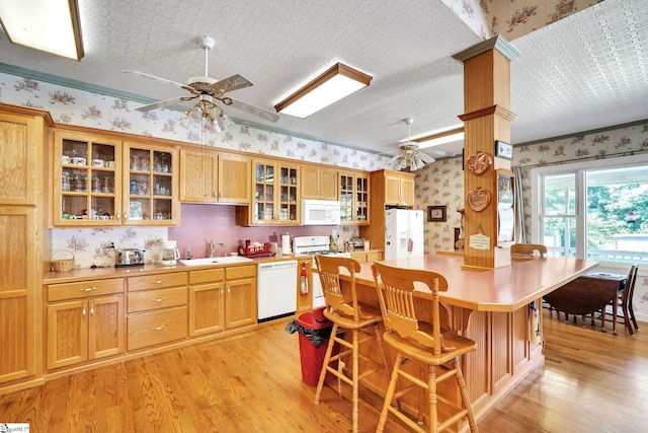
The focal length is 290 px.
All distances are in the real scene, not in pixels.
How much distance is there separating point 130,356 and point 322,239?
9.52 feet

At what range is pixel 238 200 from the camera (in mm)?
3799

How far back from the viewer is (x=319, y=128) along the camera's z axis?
4.36 meters

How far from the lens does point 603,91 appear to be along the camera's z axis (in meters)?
3.08

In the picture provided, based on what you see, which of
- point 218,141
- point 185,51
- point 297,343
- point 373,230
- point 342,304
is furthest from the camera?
point 373,230

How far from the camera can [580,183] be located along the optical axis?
177 inches

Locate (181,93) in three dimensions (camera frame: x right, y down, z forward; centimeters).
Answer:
(-155, -134, 320)

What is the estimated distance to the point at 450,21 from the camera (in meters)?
2.01

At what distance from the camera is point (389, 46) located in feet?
7.54

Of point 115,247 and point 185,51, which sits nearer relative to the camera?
point 185,51

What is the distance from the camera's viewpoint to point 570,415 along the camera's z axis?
6.62ft

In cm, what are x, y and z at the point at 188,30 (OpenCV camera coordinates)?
(-99, -136, 214)

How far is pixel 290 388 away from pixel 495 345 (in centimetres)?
158

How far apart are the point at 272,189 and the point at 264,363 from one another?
2.26 meters

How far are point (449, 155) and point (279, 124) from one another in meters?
3.61

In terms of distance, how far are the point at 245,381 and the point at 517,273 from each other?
231 centimetres

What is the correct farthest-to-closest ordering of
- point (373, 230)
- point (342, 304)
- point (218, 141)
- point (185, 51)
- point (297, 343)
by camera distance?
point (373, 230)
point (218, 141)
point (297, 343)
point (185, 51)
point (342, 304)

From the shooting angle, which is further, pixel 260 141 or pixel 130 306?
pixel 260 141

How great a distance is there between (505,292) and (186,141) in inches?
142

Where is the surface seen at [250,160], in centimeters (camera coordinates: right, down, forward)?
(-98, -74, 390)

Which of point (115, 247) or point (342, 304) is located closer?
point (342, 304)

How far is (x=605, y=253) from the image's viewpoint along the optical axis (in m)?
4.32

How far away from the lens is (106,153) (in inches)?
119
